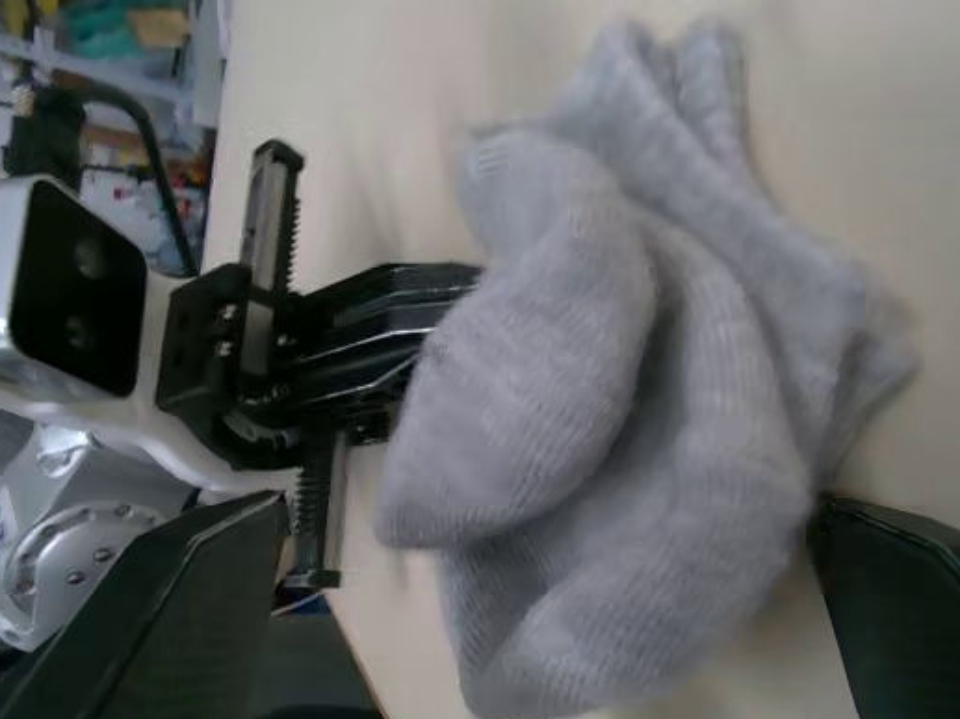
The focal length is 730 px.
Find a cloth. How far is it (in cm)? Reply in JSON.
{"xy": [630, 417], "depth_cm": 9.4}
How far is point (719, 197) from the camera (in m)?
0.105
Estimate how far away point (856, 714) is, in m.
0.086
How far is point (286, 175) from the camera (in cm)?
20.0
